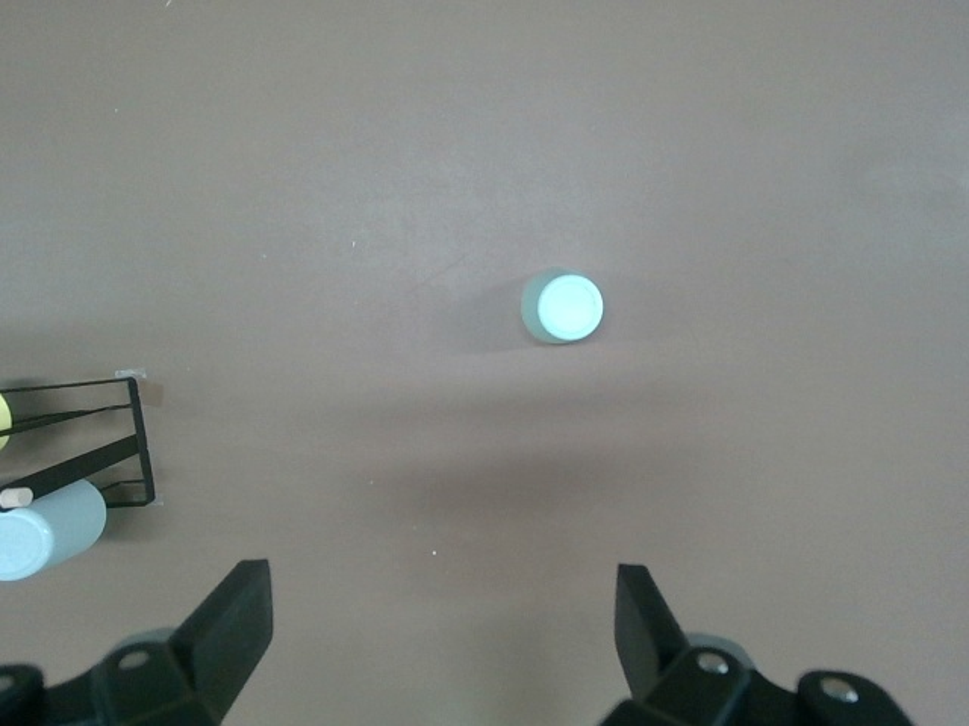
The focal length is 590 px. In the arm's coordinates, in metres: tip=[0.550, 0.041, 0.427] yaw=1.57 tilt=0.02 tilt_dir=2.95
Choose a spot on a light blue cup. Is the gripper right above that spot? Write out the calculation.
Light blue cup: at (52, 530)
Spot straight below the gripper: (471, 385)
Error right in the picture ≈ -0.324 m
Error up in the picture ≈ -0.091 m
Picture right, in the arm's axes = (cos(yaw), sin(yaw)) = (cos(1.57), sin(1.57)) = (0.001, 1.000)
Picture up, in the arm's axes = (-sin(yaw), cos(yaw)) = (-1.000, 0.001)
Move = error right × picture right + error up × picture up = -0.324 × (0.001, 1.000) + (-0.091) × (-1.000, 0.001) = (0.091, -0.324) m
New position = tip + move = (0.550, 0.041) + (0.091, -0.324) = (0.641, -0.283) m
Distance to move = √(0.091² + (-0.324)²) = 0.337 m
Lined up (within 0.02 m)? 0.337 ≥ 0.02, so no
